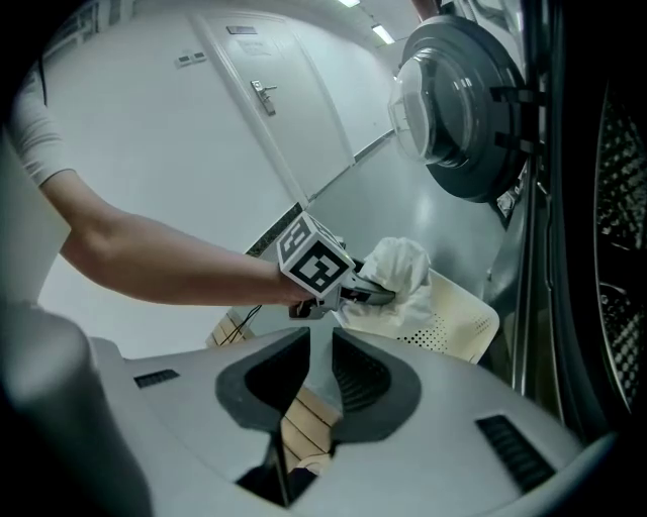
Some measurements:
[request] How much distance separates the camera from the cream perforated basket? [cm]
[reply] 30.1 centimeters.
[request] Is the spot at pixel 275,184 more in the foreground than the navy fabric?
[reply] I can't spot any navy fabric.
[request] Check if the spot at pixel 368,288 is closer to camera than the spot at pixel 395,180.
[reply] Yes.
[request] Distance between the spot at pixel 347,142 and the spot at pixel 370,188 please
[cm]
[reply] 102.5 centimeters.
